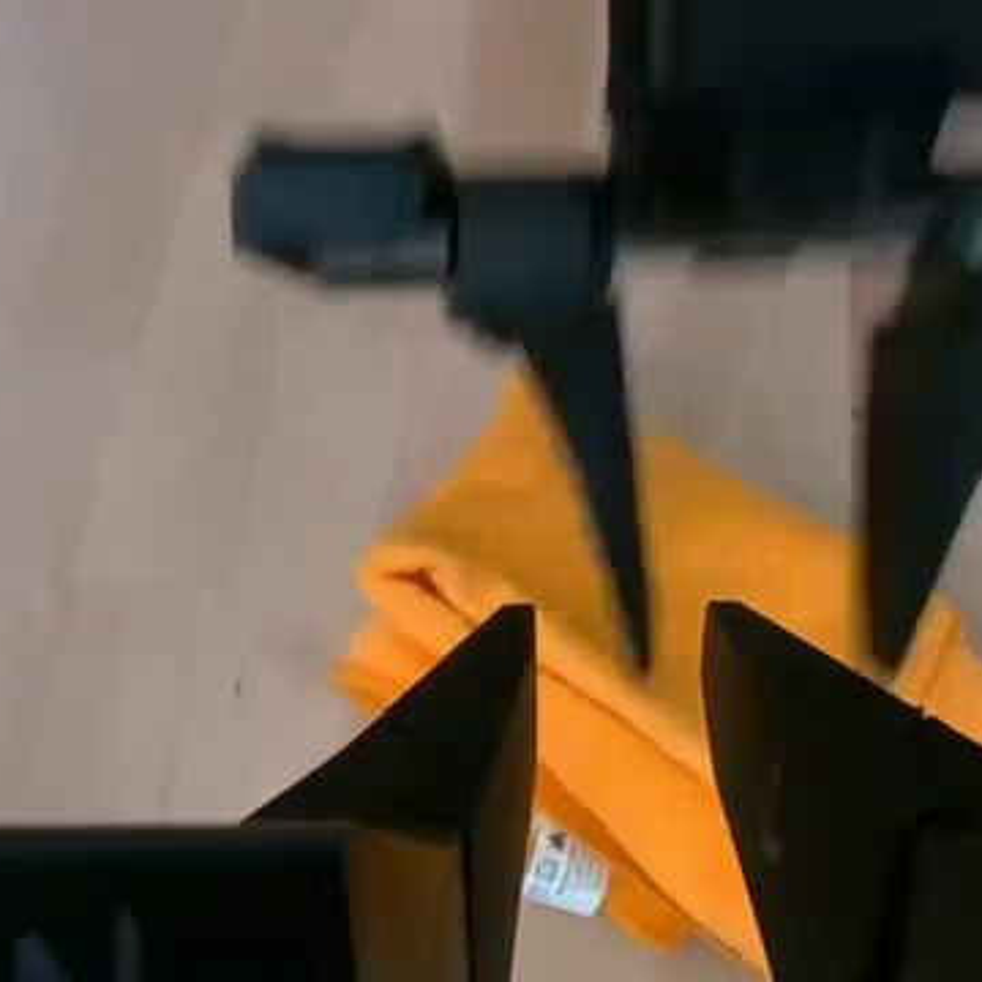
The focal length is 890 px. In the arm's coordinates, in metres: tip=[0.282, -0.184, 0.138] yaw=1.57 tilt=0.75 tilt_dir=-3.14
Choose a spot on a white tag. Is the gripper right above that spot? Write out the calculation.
White tag: at (566, 874)
Going straight down, the gripper lands at: (574, 771)
Offset right in the picture ≈ -0.002 m
Offset up in the picture ≈ -0.025 m
Picture right, in the arm's axes = (cos(yaw), sin(yaw)) = (cos(1.57), sin(1.57)) = (0.001, 1.000)
Picture up, in the arm's axes = (-sin(yaw), cos(yaw)) = (-1.000, 0.001)
Move = offset right × picture right + offset up × picture up = -0.002 × (0.001, 1.000) + (-0.025) × (-1.000, 0.001) = (0.025, -0.002) m
New position = tip + move = (0.282, -0.184) + (0.025, -0.002) = (0.307, -0.186) m
Length of the move = √(0.025² + (-0.002)²) = 0.025 m
Lined up (within 0.02 m)? 0.025 ≥ 0.02, so no
